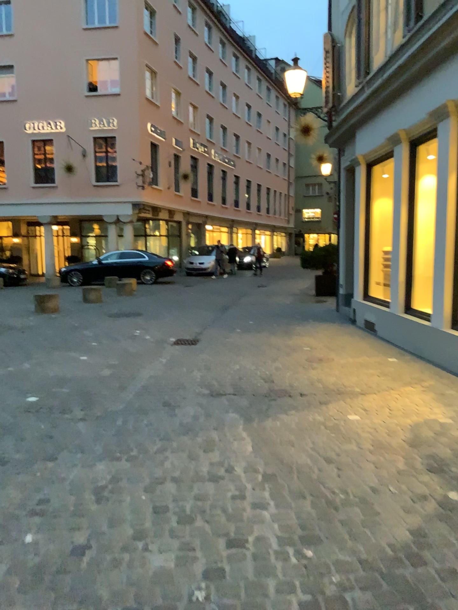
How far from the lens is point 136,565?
2.07 meters

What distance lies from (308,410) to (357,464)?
41.4 inches

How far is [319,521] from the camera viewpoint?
7.72 ft

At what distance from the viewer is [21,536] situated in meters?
2.29

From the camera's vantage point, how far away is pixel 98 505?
2.57m

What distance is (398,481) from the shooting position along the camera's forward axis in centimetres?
274

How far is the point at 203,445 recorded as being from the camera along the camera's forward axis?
3324 mm

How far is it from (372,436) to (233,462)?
3.29 ft

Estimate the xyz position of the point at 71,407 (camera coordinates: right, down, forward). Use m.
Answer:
(-1.31, 0.92, 4.24)

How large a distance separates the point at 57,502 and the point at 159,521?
0.59 metres

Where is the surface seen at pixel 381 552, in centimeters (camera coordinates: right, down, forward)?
(64, 106, 210)

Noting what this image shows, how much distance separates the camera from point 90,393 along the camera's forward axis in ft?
15.2

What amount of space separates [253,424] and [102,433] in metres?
1.08

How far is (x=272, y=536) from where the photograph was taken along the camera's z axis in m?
2.25

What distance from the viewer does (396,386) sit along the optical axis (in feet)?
15.1

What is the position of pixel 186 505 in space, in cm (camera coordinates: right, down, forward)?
(-21, 104, 254)
